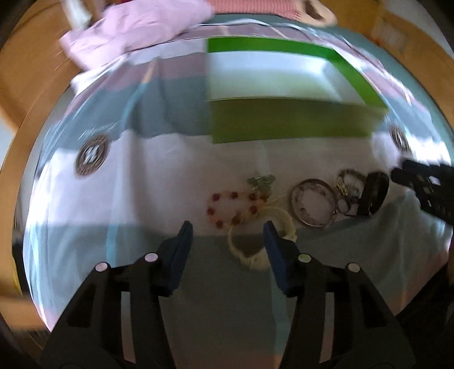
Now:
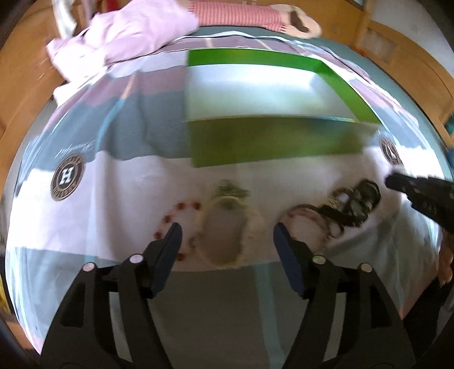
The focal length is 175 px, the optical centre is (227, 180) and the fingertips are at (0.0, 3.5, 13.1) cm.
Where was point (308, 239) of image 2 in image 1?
[317, 212]
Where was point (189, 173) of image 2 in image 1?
[209, 148]
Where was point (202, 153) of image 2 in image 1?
[222, 130]
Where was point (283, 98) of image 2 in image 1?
[298, 83]
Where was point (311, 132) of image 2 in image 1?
[323, 115]
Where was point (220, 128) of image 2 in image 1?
[239, 107]
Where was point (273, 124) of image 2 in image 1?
[288, 106]
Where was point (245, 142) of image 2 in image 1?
[261, 122]
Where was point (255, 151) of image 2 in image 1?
[270, 130]
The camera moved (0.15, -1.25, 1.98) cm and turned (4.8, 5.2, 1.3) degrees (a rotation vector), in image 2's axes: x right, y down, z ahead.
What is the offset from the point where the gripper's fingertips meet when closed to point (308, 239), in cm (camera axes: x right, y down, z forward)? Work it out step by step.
Match in image 1: (317, 212)
Lens distortion: too large to triangulate
Depth ≈ 16.3 cm
Right of the camera ≈ 8.5 cm
Down from the camera ≈ 6.1 cm
From the fingertips = (right, down, depth) - fingertips = (8.5, 6.1, 16.3) - (0.0, 3.5, 13.1) = (8.5, 2.6, 3.2) cm
If I closed now, would that point be between the fingertips? no
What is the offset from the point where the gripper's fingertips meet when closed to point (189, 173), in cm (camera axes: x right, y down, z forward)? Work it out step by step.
Match in image 1: (209, 148)
Lens distortion: small
Without the rotation = (209, 148) rotated by (-4.8, -5.2, -1.3) degrees = (192, 163)
Disparity in y = 163 - 173 = -10 px
Pixels from centre = 163 - 180 = -17 px
Depth = (focal length * move down - pixels from centre * move ahead) / disparity = (175 * (-1.25) - (-17) * 1.98) / (-10) = (-218.75 - (-33.66)) / (-10) = -185.09 / (-10) = 18.5 cm
Right of the camera = (x - centre x) * depth / focal length = (189 - 227) * 18.5 / 175 = -4.0 cm
Down from the camera = (y - centre y) * depth / focal length = (173 - 180) * 18.5 / 175 = -0.7 cm
From the fingertips = (right, down, depth) - fingertips = (-4.0, -0.7, 18.5) - (0.0, 3.5, 13.1) = (-4.0, -4.2, 5.4) cm
If I closed now, would that point be between the fingertips? no
